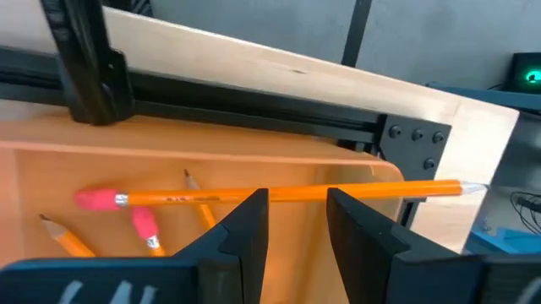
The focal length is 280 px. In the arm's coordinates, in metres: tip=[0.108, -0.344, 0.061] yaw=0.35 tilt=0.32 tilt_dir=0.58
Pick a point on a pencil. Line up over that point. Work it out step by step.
Pencil: pixel (279, 194)
Going straight down, the gripper lands at: (258, 151)
Offset right in the image: about -0.003 m
Offset up in the image: about -0.008 m
Image right, in the arm's axes = (cos(yaw), sin(yaw)) = (cos(0.35), sin(0.35)) = (0.939, 0.343)
Image up, in the arm's axes = (-sin(yaw), cos(yaw)) = (-0.343, 0.939)
Move = offset right * image right + offset up * image up = -0.003 * (0.939, 0.343) + (-0.008) * (-0.343, 0.939) = (0.000, -0.009) m
New position = tip + move = (0.108, -0.344) + (0.000, -0.009) = (0.108, -0.353) m
Length of the move = sqrt(0.000^2 + (-0.009)^2) = 0.009 m
Lined up before moving (within 0.02 m)? 0.009 < 0.02, so yes
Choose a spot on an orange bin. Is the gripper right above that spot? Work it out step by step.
Orange bin: pixel (35, 182)
Going straight down, the gripper lands at: (258, 151)
Offset right in the image: about -0.118 m
Offset up in the image: about -0.005 m
Image right, in the arm's axes = (cos(yaw), sin(yaw)) = (cos(0.35), sin(0.35)) = (0.939, 0.343)
Image up, in the arm's axes = (-sin(yaw), cos(yaw)) = (-0.343, 0.939)
Move = offset right * image right + offset up * image up = -0.118 * (0.939, 0.343) + (-0.005) * (-0.343, 0.939) = (-0.109, -0.045) m
New position = tip + move = (0.108, -0.344) + (-0.109, -0.045) = (-0.001, -0.389) m
Length of the move = sqrt((-0.109)^2 + (-0.045)^2) = 0.118 m
Lined up (within 0.02 m)? 0.118 >= 0.02, so no
